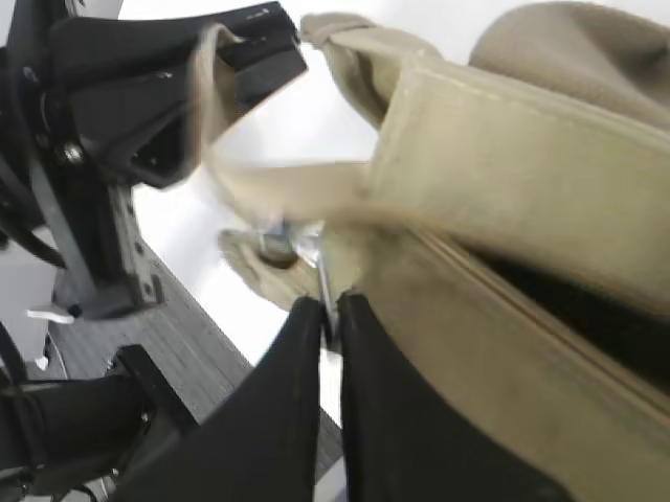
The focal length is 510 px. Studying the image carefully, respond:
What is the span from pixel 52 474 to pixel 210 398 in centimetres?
145.9

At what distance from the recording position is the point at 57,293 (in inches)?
87.60

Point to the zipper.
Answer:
(523,315)

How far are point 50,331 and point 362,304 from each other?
2726 mm

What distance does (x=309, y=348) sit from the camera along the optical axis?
9.4cm

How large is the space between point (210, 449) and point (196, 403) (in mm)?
1978

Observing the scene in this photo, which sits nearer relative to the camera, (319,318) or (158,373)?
(319,318)

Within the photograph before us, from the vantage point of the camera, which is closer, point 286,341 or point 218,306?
point 286,341

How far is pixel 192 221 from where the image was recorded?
48.2 cm

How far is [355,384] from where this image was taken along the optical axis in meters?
0.084

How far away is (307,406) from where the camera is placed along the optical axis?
7.8cm

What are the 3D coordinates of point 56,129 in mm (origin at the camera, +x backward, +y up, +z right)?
(-186, 37, -101)

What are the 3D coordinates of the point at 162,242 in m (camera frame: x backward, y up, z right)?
(-0.511, -0.010, -0.173)

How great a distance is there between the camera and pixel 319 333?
10.3 centimetres

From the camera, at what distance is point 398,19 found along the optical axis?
347 mm

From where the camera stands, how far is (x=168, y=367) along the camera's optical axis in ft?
6.486

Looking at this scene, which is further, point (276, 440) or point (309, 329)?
point (309, 329)

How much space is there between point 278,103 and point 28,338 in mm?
2299
